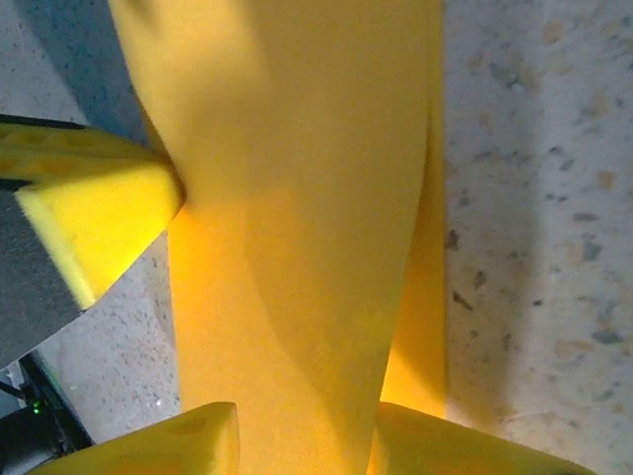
[request] Is the spot at pixel (x=208, y=161) farther from the camera than the spot at pixel (x=436, y=272)?
[1] No
[2] Yes
[reply] [2]
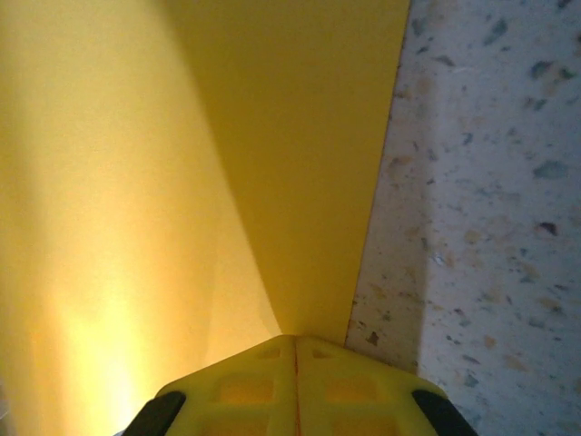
[request] Is the spot at pixel (x=455, y=382) farther from the camera than the spot at pixel (x=170, y=173)?
[1] Yes
[2] No
[reply] [2]
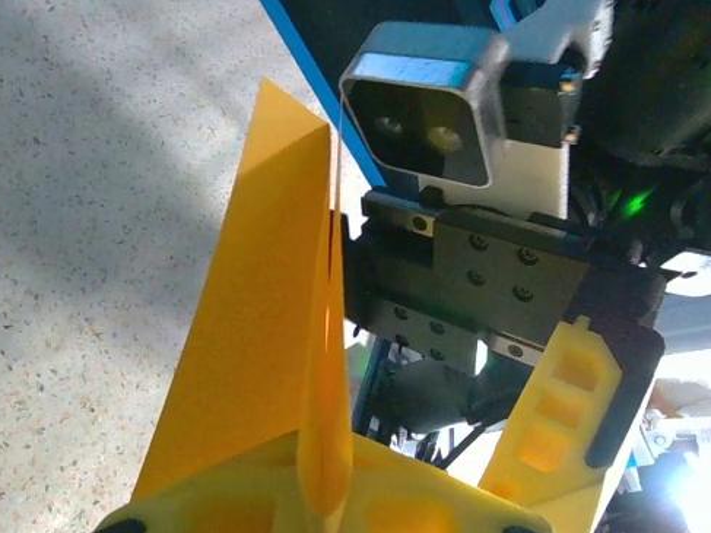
[request] Is the spot at pixel (x=491, y=189) farther from the camera than the spot at pixel (x=298, y=95)?
[1] No
[2] Yes
[reply] [1]
